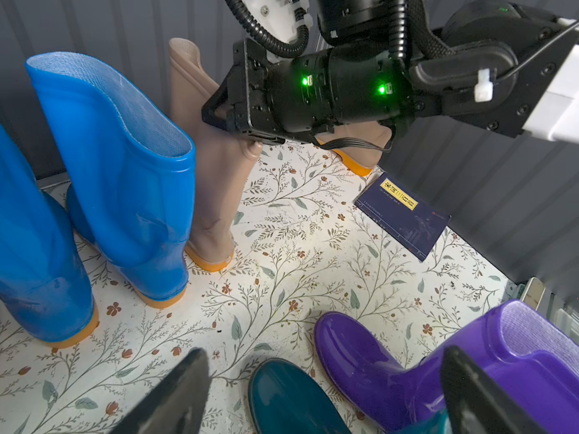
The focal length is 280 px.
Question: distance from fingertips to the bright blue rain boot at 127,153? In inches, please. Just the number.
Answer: 8.6

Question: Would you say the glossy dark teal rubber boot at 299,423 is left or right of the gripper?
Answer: left

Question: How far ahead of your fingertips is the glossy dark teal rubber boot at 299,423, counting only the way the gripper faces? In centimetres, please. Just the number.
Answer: 11.0

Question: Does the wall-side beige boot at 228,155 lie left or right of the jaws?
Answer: left

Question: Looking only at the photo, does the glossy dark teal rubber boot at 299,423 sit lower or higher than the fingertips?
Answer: lower

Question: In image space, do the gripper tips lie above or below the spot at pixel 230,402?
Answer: above

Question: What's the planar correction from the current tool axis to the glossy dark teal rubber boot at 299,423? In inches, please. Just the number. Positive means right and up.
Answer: [-1.0, -10.0]

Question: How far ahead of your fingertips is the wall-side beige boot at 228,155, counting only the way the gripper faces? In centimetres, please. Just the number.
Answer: 21.7

